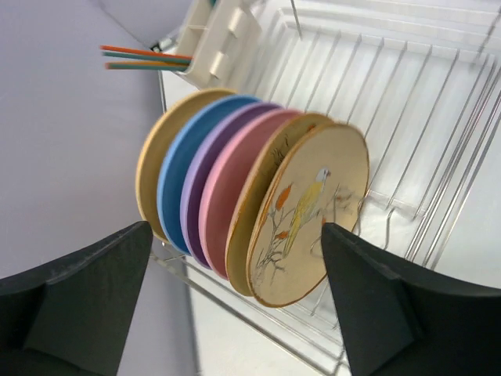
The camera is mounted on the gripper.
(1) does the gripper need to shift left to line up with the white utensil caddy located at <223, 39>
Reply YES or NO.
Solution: YES
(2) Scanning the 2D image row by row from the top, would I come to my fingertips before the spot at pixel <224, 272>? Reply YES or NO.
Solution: YES
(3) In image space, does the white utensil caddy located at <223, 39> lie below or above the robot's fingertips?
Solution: above
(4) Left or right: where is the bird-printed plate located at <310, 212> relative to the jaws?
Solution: right
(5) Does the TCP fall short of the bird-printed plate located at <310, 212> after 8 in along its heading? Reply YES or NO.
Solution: NO
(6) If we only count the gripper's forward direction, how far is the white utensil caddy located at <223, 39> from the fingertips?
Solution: 0.311 m
